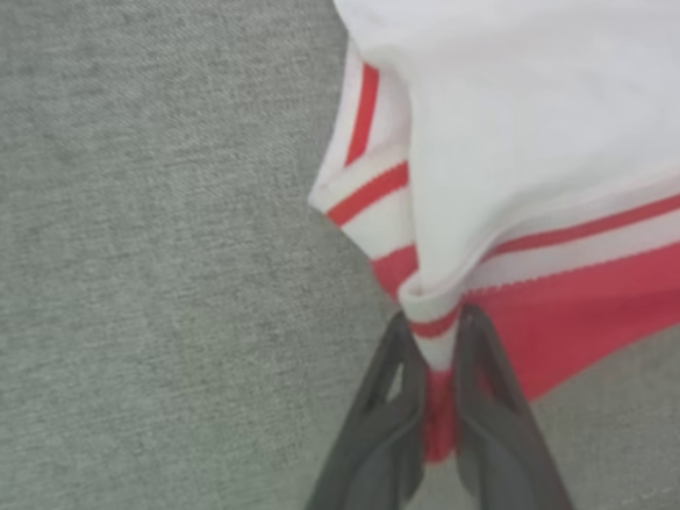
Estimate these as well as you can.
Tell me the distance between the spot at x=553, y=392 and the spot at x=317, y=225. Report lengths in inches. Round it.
3 in

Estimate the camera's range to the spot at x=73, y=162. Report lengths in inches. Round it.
6 in

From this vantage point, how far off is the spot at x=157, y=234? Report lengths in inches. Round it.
6 in

